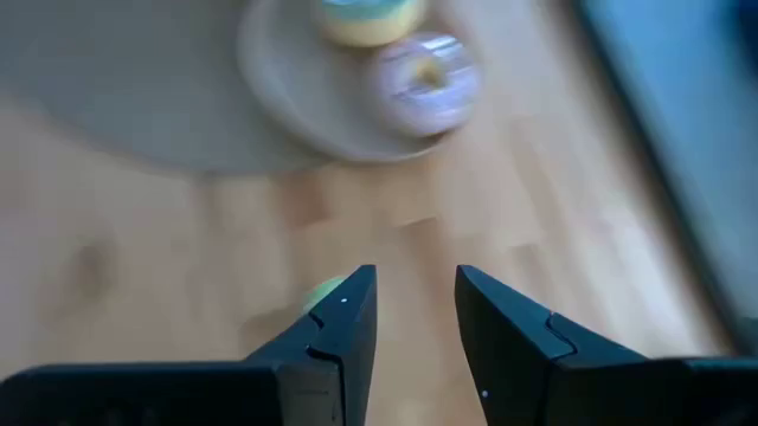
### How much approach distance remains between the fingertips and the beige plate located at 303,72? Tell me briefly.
Approximately 22.8 cm.

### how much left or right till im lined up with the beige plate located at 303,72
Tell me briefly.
It's 7.5 cm left.

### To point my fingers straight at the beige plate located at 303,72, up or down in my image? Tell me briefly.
It's up.

